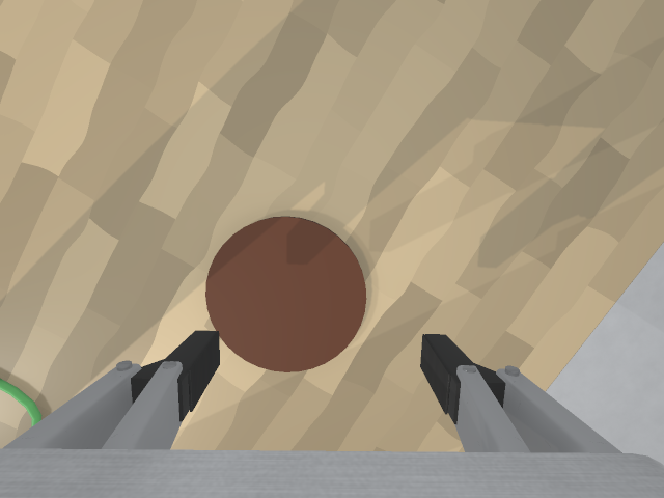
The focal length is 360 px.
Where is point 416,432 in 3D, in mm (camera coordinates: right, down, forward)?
(51, 110, 216)

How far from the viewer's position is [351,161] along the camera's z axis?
0.625 ft

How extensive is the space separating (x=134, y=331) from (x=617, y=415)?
4.328 ft

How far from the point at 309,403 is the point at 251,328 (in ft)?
0.190

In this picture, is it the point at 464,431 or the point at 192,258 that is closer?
the point at 464,431

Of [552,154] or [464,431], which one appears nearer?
[464,431]

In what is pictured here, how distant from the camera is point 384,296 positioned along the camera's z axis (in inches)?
7.97

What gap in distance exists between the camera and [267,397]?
0.702 feet

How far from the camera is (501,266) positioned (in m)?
0.198

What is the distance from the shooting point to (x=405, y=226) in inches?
7.70

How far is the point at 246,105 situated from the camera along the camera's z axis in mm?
186

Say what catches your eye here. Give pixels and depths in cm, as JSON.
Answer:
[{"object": "coaster", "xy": [285, 294], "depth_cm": 19.9}]

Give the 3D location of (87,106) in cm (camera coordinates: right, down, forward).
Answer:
(-12.7, -7.4, 18.8)

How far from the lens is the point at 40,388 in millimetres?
215

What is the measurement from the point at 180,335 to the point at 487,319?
0.175 metres

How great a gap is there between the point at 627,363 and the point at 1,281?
4.354ft

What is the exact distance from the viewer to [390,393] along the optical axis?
21.2 cm
